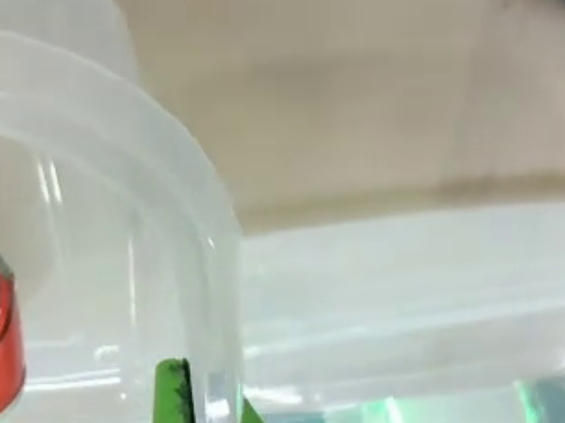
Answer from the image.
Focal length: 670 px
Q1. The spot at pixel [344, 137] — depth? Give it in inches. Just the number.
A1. 13.4

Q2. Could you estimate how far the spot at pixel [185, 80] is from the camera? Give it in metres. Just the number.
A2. 0.308

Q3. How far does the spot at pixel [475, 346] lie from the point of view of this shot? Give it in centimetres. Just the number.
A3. 45.3

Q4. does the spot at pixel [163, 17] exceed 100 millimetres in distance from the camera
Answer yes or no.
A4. Yes

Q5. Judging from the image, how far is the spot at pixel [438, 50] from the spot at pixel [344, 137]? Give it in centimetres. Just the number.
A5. 6.5

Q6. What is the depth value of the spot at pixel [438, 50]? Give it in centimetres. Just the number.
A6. 32.1

